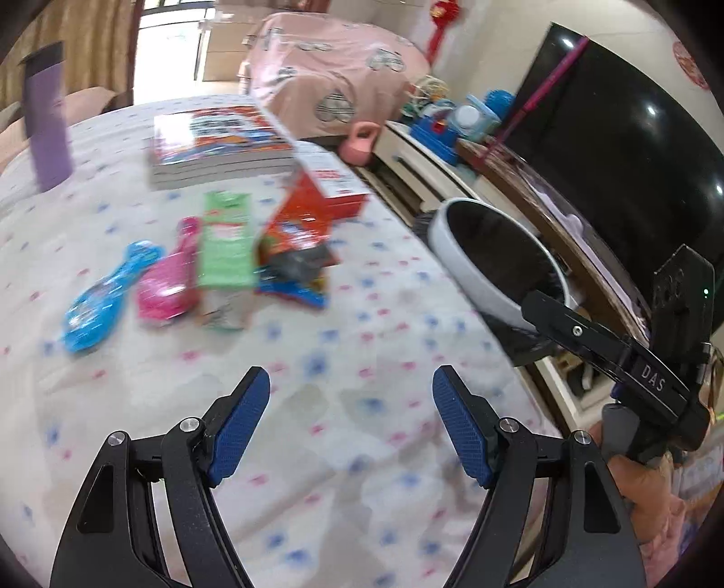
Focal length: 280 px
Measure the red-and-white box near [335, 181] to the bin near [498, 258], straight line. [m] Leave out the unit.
0.276
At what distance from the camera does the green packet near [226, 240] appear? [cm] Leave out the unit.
15.0
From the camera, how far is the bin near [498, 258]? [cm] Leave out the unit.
38.0
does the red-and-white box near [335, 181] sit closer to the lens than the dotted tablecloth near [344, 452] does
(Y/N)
N
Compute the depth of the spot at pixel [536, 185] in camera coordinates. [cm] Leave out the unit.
84.4
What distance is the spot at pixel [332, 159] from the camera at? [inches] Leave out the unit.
11.0
